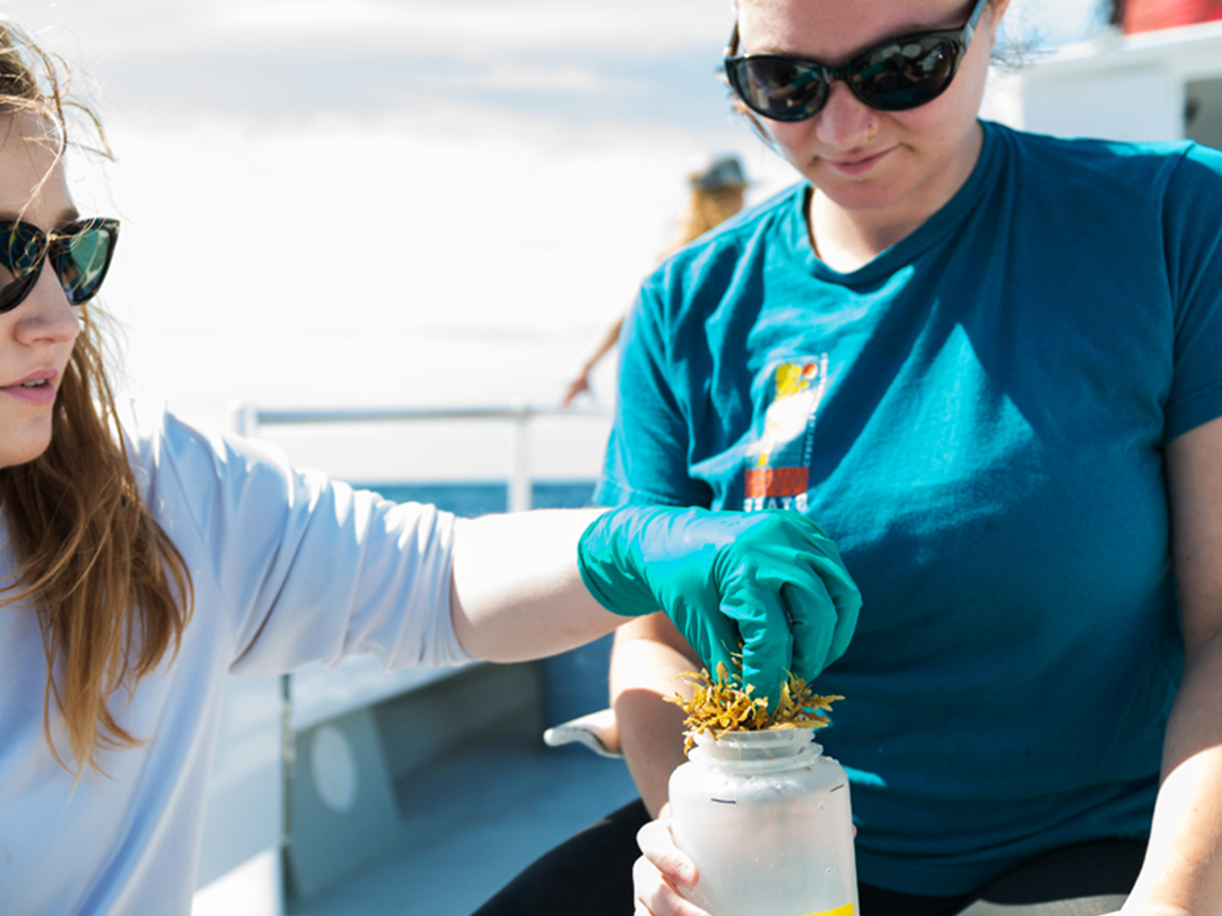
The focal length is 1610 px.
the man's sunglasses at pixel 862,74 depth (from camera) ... 0.944m
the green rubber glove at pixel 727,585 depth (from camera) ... 0.842m
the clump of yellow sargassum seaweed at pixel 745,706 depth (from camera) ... 0.760m
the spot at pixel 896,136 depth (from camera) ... 0.968m
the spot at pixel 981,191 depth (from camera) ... 1.002m
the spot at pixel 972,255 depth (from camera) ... 0.985m
